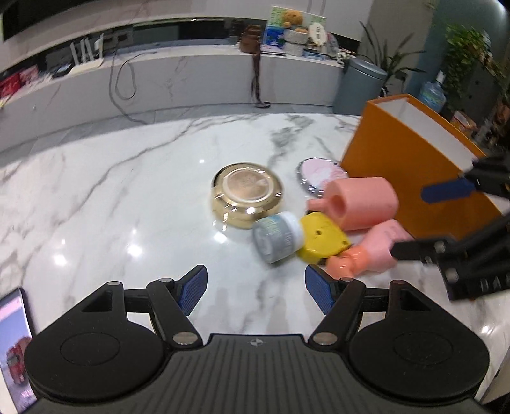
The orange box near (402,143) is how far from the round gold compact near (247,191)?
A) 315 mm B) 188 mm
B
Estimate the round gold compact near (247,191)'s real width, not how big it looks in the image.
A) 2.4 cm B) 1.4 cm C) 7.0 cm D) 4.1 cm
C
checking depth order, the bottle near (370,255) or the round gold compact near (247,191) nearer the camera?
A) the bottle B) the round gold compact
A
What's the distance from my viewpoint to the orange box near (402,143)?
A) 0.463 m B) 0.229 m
B
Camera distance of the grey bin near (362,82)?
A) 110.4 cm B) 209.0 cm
A
